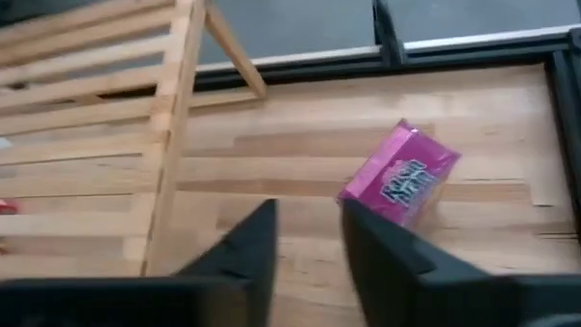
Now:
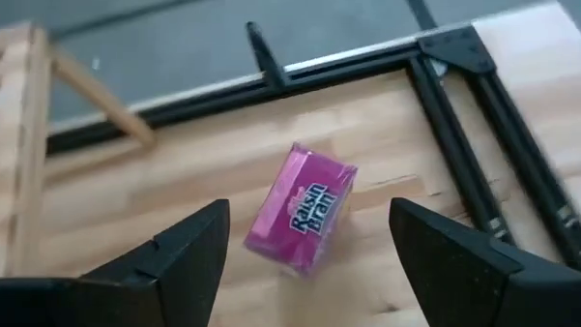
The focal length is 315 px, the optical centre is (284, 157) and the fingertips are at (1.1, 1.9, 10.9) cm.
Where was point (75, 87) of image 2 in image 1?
[216, 36]
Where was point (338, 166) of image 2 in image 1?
[442, 149]
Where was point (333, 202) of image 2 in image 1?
[428, 181]
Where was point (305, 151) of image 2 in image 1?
[411, 128]
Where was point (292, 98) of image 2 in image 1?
[405, 76]
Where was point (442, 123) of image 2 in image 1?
[575, 131]
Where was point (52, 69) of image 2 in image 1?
[205, 19]
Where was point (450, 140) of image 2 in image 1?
out of view
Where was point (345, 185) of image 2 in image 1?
[444, 169]
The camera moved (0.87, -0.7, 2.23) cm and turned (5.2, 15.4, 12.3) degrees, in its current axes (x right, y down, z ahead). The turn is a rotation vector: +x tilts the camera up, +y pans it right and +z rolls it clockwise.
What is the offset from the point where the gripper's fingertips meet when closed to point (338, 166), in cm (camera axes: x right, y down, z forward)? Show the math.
In image 1: (442, 149)
Lens distortion: small
Without the rotation = (442, 149) rotated by (-5.2, -15.4, -12.3) degrees = (345, 155)
Disparity in y = 155 - 166 = -11 px
Pixels from centre = 155 - 157 = -2 px
Depth = (focal length · move down - pixels from centre · move ahead) / disparity = (315 · (-0.7) - (-2) · 2.23) / (-11) = (-220.5 - (-4.46)) / (-11) = -216.04 / (-11) = 19.6 cm
Right of the camera = (x - centre x) · depth / focal length = (338 - 284) · 19.6 / 315 = 3.4 cm
Down from the camera = (y - centre y) · depth / focal length = (166 - 157) · 19.6 / 315 = 0.6 cm
From the fingertips = (right, down, depth) - fingertips = (3.4, 0.6, 19.6) - (1.1, 1.9, 10.9) = (2.3, -1.3, 8.7) cm
Between the fingers? no
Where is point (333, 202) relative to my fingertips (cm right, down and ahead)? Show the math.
In image 1: (428, 181)
Lens distortion: small
Without the rotation = (428, 181) rotated by (-5.2, -15.4, -12.3) degrees = (341, 186)
Disparity in y = 186 - 202 = -16 px
Pixels from centre = 186 - 157 = 29 px
Depth = (focal length · move down - pixels from centre · move ahead) / disparity = (315 · (-0.7) - 29 · 2.23) / (-16) = (-220.5 - 64.67) / (-16) = -285.17 / (-16) = 17.8 cm
Right of the camera = (x - centre x) · depth / focal length = (333 - 284) · 17.8 / 315 = 2.8 cm
Down from the camera = (y - centre y) · depth / focal length = (202 - 157) · 17.8 / 315 = 2.5 cm
From the fingertips = (right, down, depth) - fingertips = (2.8, 2.5, 17.8) - (1.1, 1.9, 10.9) = (1.7, 0.6, 6.9) cm
Between the fingers? no
